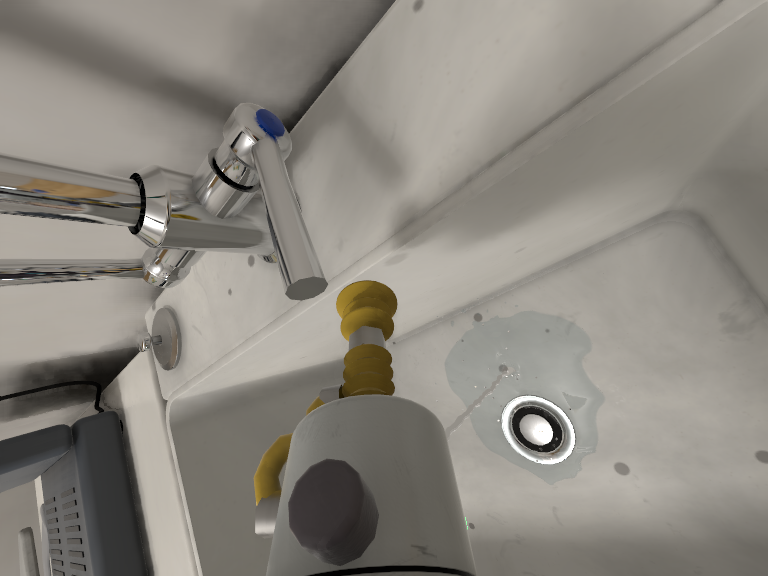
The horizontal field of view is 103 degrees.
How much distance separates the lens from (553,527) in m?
0.402

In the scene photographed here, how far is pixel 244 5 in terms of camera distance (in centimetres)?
15.0

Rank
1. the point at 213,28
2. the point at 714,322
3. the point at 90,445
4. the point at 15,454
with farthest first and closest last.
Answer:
1. the point at 90,445
2. the point at 15,454
3. the point at 714,322
4. the point at 213,28

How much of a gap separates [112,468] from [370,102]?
0.574m

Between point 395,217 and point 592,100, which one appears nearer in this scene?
point 592,100

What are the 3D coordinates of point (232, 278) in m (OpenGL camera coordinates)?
(-0.126, 0.008, -0.255)

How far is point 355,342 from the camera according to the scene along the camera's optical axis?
0.336 ft

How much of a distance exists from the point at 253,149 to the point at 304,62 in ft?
0.317

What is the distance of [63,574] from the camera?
48.5cm

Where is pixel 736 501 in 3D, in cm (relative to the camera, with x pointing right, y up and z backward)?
(35.4, -21.5, -30.7)

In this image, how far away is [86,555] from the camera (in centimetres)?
39.6

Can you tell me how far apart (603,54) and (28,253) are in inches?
15.17

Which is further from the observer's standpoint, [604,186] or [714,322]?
[714,322]

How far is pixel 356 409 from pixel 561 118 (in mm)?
128

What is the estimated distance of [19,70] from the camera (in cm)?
14.0

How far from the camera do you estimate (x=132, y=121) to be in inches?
7.07

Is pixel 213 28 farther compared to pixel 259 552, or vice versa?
pixel 259 552

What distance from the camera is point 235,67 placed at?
0.174m

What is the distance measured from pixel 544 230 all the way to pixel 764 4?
147 millimetres

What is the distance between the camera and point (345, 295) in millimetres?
118

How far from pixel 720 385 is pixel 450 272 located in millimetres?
316

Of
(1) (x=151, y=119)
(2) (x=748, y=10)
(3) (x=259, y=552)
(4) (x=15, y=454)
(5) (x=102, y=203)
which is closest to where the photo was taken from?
(2) (x=748, y=10)

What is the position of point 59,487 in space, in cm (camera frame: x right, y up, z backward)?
(-51.7, -31.8, -48.6)
